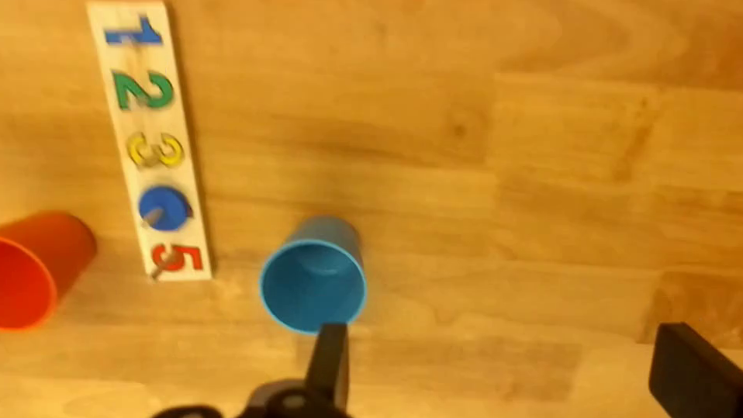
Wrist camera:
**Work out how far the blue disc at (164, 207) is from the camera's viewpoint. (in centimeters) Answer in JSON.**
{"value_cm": 44.4}

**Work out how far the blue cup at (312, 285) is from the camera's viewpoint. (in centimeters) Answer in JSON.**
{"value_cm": 46.1}

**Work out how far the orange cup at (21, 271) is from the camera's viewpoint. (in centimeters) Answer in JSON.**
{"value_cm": 45.6}

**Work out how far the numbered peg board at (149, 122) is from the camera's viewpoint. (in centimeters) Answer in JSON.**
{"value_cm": 42.5}

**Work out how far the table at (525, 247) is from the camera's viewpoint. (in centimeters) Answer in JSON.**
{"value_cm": 48.0}

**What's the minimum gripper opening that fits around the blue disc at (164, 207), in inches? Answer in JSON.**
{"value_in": 1.5}

